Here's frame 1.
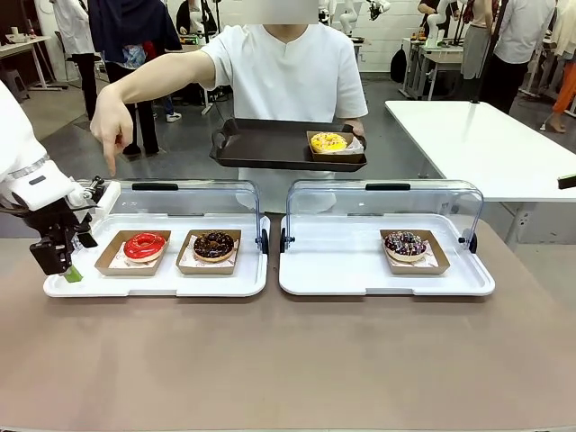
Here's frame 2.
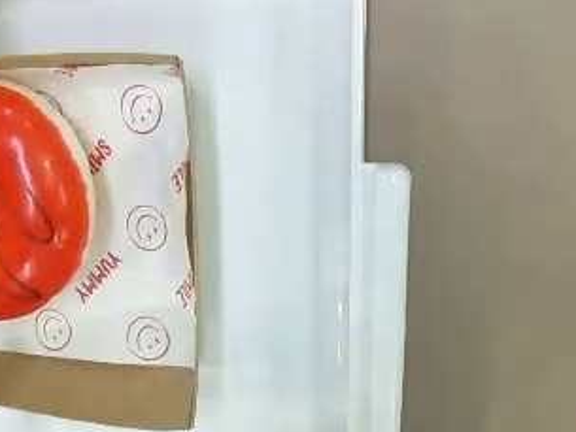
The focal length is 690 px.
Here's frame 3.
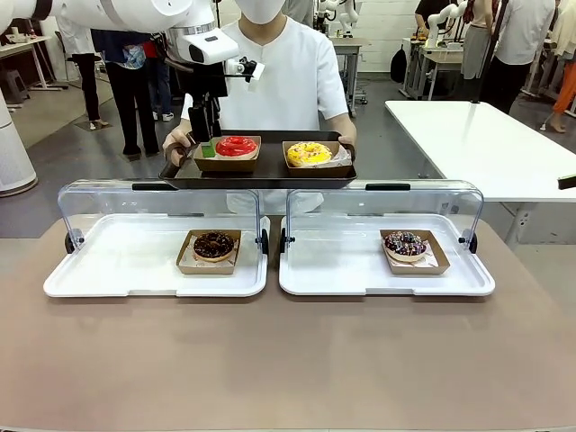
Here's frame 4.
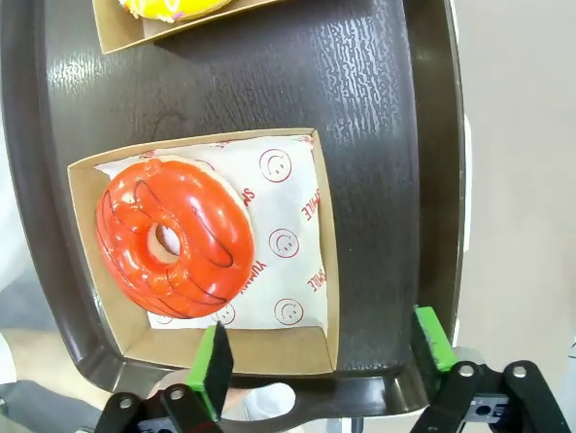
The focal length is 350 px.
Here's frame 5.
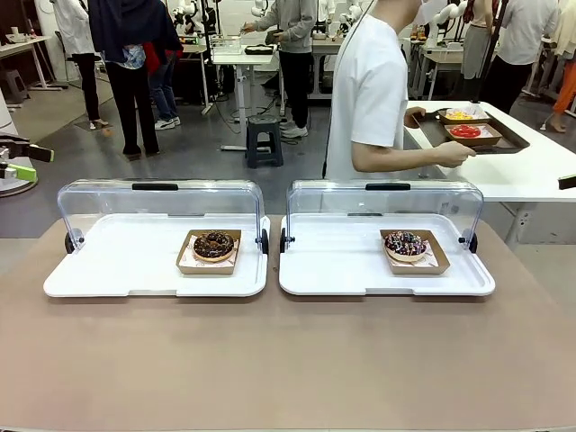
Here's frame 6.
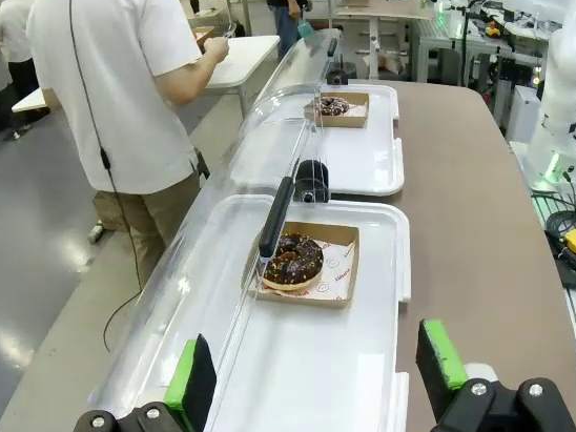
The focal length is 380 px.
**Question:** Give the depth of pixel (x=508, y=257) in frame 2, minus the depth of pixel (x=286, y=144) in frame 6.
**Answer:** -19.2 cm

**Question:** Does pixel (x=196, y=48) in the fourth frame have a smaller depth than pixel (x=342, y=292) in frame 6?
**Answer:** Yes

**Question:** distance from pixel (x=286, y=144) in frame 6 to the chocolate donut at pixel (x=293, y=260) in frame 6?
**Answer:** 16.0 cm

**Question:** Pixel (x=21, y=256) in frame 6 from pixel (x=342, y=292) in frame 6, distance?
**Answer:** 221.3 cm

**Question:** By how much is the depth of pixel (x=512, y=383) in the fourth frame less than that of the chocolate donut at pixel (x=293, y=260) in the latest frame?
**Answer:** 42.1 cm

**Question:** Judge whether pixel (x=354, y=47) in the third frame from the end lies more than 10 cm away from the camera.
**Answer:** Yes

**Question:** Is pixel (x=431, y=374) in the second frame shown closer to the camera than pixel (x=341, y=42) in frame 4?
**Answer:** No

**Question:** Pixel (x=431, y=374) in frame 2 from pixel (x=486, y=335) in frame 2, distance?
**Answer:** 2.6 cm

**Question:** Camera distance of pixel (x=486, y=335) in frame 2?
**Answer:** 24.3 cm

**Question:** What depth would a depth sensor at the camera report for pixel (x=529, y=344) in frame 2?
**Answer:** 24.1 cm

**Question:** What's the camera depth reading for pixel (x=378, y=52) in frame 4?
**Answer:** 20.6 cm

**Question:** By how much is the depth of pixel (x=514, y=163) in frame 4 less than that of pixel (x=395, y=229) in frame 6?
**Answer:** 18.2 cm

